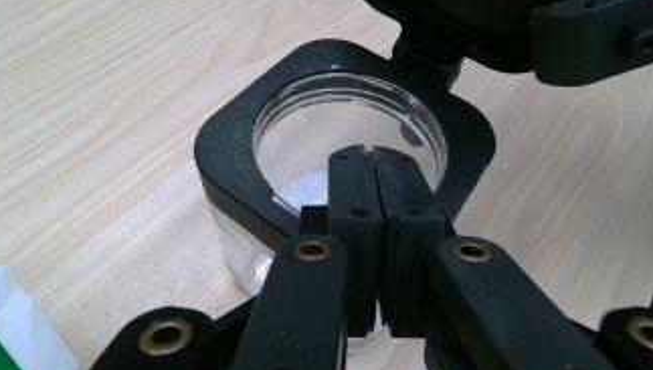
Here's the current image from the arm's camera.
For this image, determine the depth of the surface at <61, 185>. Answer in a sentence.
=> The surface at <61, 185> has a depth from the camera of 208 millimeters.
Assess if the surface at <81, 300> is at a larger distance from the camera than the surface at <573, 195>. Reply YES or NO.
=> NO
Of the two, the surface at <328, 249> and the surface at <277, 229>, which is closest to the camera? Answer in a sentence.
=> From the camera's viewpoint, the closer of the surface at <328, 249> and the surface at <277, 229> is the surface at <328, 249>.
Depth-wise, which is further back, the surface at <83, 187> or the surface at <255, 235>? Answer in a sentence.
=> Of the surface at <83, 187> and the surface at <255, 235>, the one sitting further away is the surface at <83, 187>.
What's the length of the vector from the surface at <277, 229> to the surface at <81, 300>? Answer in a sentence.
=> Taking depth into account, the surface at <277, 229> and the surface at <81, 300> are 122 millimeters apart.
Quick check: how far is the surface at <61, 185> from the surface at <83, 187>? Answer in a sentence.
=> Going straight from the surface at <61, 185> to the surface at <83, 187> covers 10 millimeters.
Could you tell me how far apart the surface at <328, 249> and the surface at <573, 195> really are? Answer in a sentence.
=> The 3D distance between the surface at <328, 249> and the surface at <573, 195> comes to 199 millimeters.
